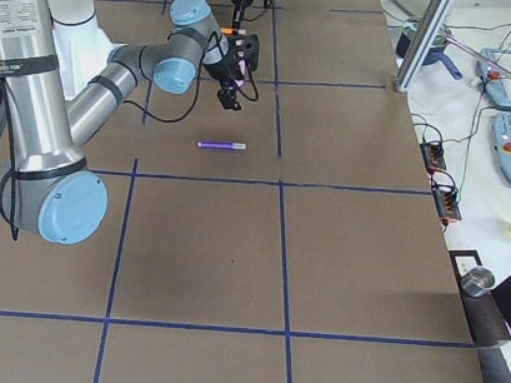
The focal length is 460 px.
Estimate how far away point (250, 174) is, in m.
1.26
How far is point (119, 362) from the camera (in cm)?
97.3
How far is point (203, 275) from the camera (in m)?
1.08
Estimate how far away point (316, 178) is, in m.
1.25
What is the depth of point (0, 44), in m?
0.64
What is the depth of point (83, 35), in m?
1.31
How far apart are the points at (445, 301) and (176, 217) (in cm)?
66.1
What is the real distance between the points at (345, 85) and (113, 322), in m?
1.01
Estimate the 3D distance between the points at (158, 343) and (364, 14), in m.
1.37
